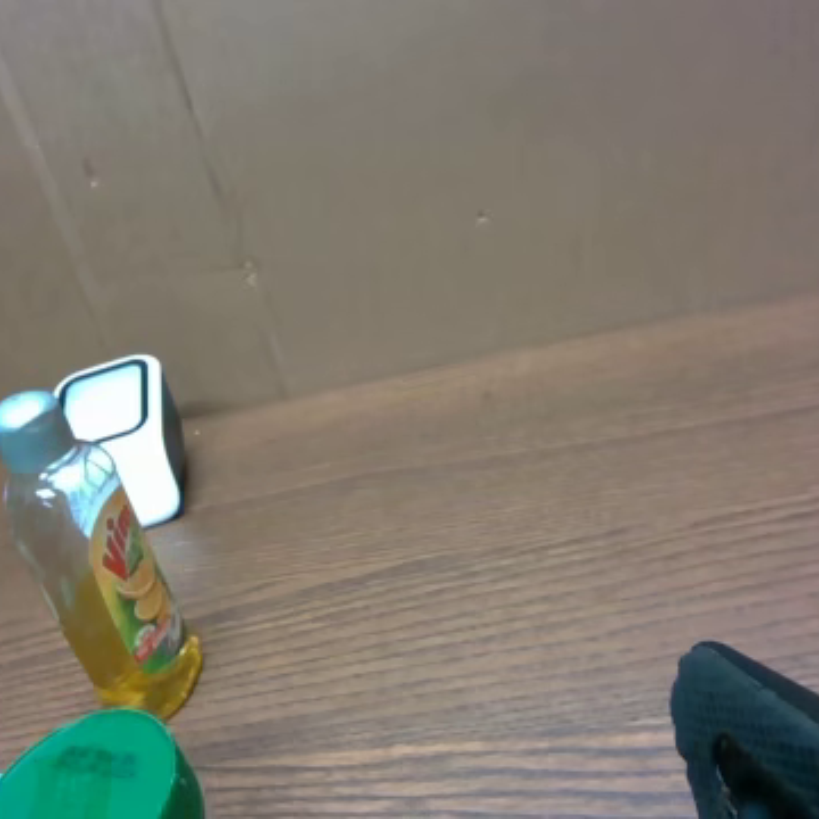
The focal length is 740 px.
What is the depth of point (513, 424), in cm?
51.2
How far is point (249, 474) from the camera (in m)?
0.55
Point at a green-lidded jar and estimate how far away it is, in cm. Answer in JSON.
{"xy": [105, 772], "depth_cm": 22.6}
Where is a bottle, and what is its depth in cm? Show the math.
Location: (80, 535)
Edges: (37, 582), (141, 531)
Span in the image = sqrt((141 - 37)^2 + (582 - 531)^2) = 116 px
Actual span ≈ 5.0 cm
Distance = focal length * actual span / span in the image = 740 * 5.0 / 116 = 31.9 cm
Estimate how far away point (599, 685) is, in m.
0.30
